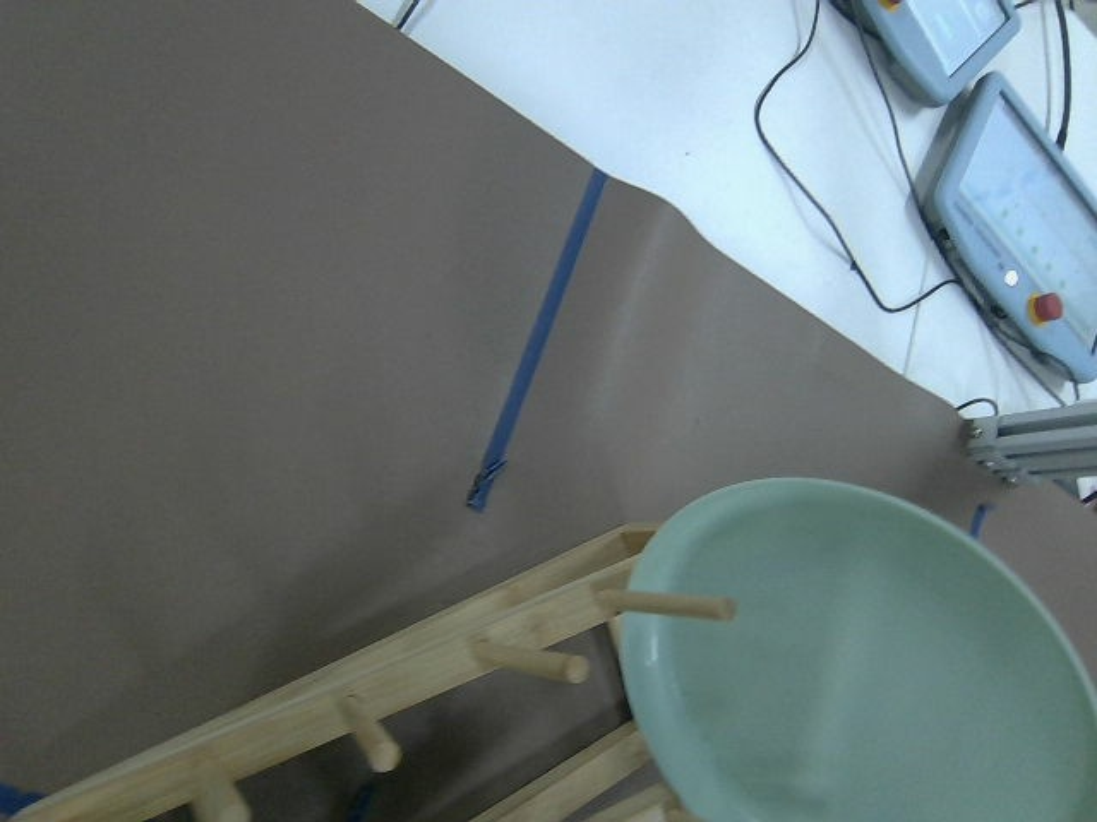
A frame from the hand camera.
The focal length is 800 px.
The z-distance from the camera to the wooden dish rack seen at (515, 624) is 0.346 m.
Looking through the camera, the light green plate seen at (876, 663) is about 0.342 m away.
